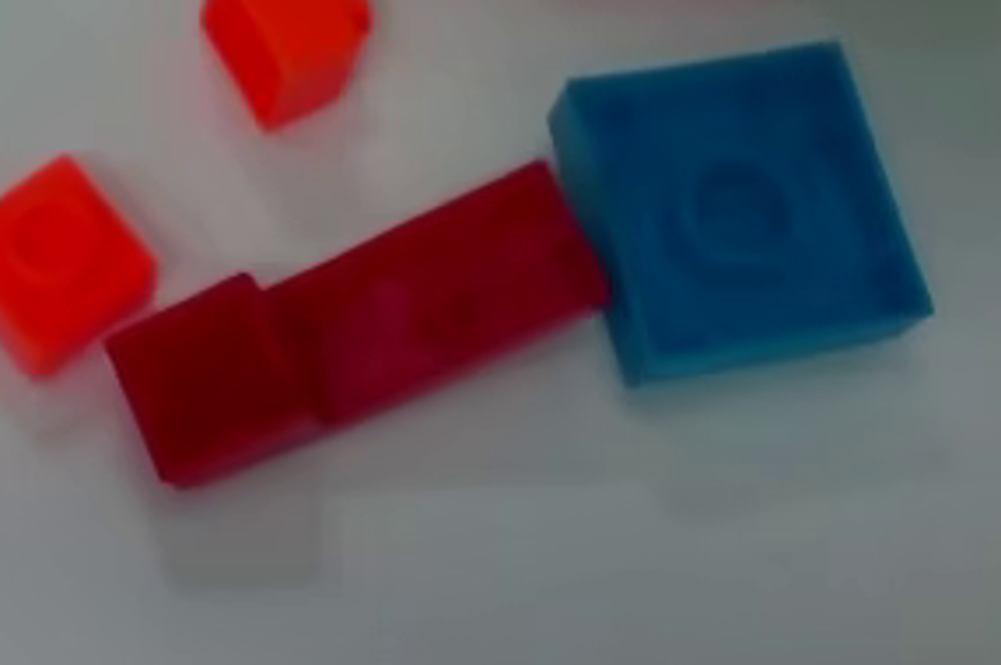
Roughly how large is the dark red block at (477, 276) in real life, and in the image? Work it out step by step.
Real span ≈ 3.2 cm
Opposite edges: (298, 363), (579, 228)
Span in pixels = √((579 - 298)² + (363 - 228)²) = 312 px
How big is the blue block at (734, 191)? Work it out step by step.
Real span ≈ 3.2 cm
Opposite edges: (705, 64), (773, 357)
Span in pixels = √((773 - 705)² + (357 - 64)²) = 301 px
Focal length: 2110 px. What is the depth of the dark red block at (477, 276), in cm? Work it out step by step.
Depth = focal length · real span / span in pixels = 2110 · 3.2 / 312 = 21.6 cm
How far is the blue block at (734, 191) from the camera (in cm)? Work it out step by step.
Depth = focal length · real span / span in pixels = 2110 · 3.2 / 301 = 22.4 cm
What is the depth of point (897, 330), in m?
0.22
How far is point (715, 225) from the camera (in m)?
0.22
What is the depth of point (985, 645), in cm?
21.6
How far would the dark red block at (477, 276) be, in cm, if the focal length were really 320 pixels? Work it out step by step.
Depth = focal length · real span / span in pixels = 320 · 3.2 / 312 = 3.3 cm
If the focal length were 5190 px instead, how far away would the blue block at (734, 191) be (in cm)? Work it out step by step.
Depth = focal length · real span / span in pixels = 5190 · 3.2 / 301 = 55.2 cm
